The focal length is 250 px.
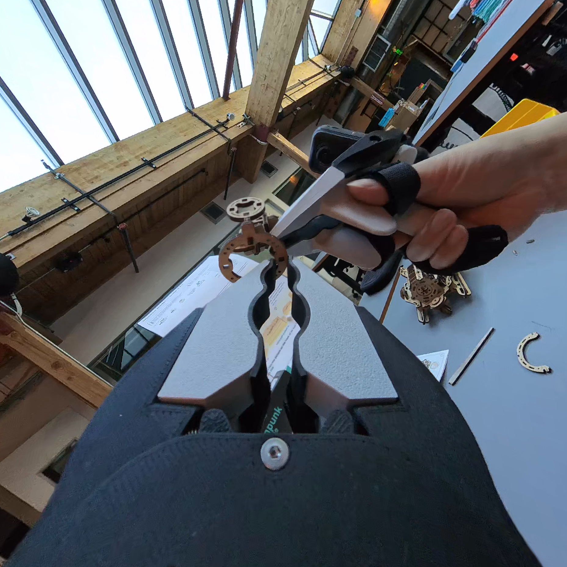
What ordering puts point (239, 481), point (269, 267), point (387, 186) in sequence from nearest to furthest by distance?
point (239, 481)
point (269, 267)
point (387, 186)

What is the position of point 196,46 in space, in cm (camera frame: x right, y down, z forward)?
(-151.6, -413.2, 425.9)

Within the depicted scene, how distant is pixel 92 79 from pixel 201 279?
4.33 metres

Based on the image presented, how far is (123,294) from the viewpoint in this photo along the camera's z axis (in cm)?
387.1

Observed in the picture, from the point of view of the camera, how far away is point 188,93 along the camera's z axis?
423.4cm

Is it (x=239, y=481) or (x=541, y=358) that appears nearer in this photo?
(x=239, y=481)

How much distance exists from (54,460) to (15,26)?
5.00 m

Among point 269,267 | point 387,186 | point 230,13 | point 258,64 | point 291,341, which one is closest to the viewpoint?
point 269,267

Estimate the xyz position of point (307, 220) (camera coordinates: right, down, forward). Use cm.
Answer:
(1.5, -4.1, 15.7)

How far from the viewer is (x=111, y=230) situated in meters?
3.57

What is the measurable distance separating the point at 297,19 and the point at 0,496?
23.690 ft

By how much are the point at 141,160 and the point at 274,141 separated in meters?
2.54

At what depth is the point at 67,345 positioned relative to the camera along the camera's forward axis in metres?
3.37

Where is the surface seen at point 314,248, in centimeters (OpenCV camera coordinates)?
(2.3, -2.6, 18.2)

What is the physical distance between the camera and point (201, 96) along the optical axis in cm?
463.0

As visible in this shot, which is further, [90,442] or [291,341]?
[291,341]

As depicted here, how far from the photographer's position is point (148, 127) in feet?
12.45

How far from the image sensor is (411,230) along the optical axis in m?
0.18

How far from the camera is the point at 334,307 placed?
0.10m

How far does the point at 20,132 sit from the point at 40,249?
4.820ft

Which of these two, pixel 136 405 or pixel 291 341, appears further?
pixel 291 341

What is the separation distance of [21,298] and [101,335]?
3.233ft

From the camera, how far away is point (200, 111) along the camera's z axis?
4.38 meters
